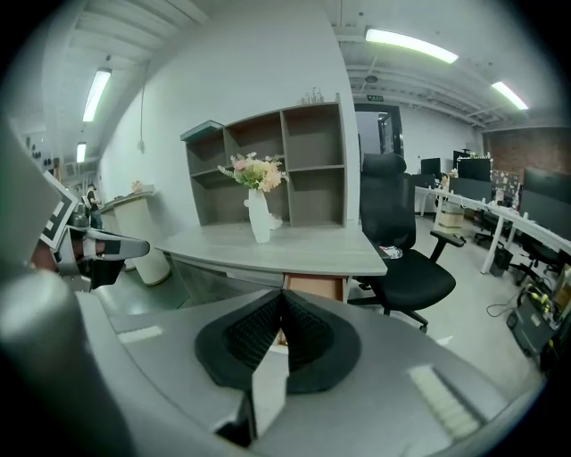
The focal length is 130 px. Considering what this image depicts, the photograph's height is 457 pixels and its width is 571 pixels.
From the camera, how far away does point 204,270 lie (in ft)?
2.664

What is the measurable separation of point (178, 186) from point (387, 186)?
63.32 inches

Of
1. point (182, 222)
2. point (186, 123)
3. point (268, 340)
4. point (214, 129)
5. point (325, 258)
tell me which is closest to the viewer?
point (268, 340)

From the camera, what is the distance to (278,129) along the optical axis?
631 mm

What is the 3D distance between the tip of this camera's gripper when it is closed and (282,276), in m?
0.346

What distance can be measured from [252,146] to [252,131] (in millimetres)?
86

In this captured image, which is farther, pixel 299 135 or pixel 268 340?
pixel 299 135

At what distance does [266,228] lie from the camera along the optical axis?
50.5 centimetres

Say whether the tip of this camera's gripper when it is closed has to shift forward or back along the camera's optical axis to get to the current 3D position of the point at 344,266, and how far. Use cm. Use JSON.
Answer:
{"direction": "forward", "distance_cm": 23.2}

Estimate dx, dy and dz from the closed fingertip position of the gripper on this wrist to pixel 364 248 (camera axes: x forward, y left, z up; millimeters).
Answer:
(301, -274, -26)

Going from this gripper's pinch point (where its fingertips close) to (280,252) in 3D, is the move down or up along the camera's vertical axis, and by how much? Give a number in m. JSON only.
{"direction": "down", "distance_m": 0.039}

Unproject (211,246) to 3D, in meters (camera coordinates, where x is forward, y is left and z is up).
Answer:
(0.534, 0.312, -0.094)

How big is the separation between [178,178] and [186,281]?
79.0cm

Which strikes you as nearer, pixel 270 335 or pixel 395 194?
pixel 270 335

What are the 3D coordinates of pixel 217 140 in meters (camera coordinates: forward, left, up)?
(0.715, 0.417, 0.527)

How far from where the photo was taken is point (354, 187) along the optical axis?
62.6cm

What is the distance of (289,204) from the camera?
2.047ft

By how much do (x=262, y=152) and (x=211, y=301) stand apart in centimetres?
105.5

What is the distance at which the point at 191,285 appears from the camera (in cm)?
69.7

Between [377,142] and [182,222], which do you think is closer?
[182,222]

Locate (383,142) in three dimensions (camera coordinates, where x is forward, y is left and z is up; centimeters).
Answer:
(259.0, -244.6, 203.9)

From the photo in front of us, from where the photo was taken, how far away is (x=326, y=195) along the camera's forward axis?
0.692 metres

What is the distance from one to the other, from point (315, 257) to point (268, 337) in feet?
1.079

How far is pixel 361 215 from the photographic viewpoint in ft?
2.913

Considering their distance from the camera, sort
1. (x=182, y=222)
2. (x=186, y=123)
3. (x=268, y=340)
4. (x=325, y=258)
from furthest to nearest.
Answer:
(x=182, y=222)
(x=186, y=123)
(x=325, y=258)
(x=268, y=340)

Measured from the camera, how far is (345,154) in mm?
509

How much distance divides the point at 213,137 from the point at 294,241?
2.476ft
